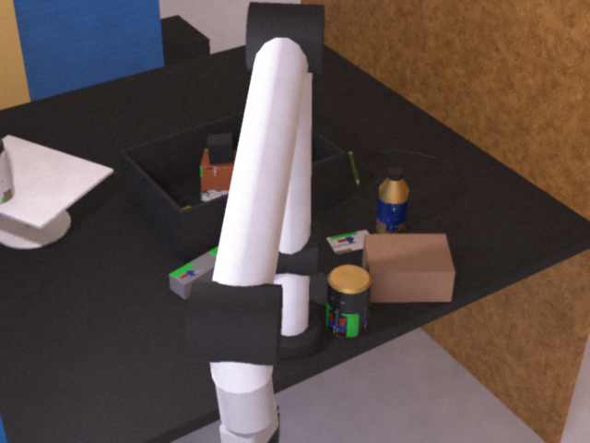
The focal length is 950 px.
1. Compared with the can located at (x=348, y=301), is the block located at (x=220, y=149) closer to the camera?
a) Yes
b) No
b
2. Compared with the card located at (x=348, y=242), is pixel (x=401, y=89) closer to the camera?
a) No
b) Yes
a
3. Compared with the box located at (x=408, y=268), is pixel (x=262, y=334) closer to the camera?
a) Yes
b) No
a
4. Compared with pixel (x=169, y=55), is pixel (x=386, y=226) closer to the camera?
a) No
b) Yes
b
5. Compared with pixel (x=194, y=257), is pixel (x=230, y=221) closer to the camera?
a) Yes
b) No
a
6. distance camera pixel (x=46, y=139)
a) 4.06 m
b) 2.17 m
b
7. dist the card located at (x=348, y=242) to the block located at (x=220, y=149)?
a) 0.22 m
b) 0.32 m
b
